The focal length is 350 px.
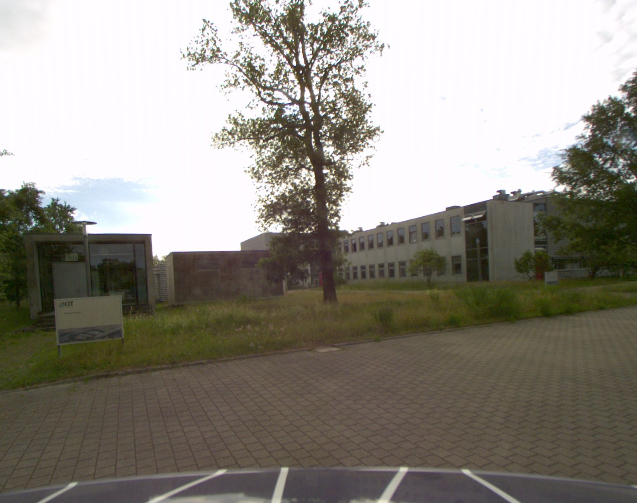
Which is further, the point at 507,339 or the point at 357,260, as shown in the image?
the point at 357,260

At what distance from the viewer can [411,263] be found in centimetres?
4256

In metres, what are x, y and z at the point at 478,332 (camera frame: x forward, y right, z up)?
(9.52, 4.14, -2.16)

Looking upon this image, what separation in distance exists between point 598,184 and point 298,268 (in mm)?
18882

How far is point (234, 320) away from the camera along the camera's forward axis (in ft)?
34.4

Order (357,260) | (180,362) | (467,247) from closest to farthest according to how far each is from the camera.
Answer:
(180,362)
(467,247)
(357,260)

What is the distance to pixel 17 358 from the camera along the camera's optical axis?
8.19 metres

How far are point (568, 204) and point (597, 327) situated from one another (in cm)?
1724

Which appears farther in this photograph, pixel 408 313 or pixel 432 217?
pixel 432 217

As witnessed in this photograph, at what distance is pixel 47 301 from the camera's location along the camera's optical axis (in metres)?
17.2

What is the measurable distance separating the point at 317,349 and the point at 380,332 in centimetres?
198

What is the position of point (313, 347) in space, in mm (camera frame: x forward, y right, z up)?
(7685, -149, -2153)

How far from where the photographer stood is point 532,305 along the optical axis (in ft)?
39.5

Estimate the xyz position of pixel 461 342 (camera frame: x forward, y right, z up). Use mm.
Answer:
(8399, 3282, -2153)

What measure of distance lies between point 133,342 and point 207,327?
2.03 m

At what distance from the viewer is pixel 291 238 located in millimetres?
16872

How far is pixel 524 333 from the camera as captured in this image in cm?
930

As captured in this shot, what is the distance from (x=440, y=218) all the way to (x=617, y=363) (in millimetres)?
33876

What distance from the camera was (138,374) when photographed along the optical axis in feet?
18.8

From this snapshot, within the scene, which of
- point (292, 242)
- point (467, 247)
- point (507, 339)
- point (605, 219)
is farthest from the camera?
point (467, 247)

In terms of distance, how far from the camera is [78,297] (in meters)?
17.9

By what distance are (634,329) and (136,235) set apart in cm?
2068

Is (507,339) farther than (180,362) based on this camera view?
Yes
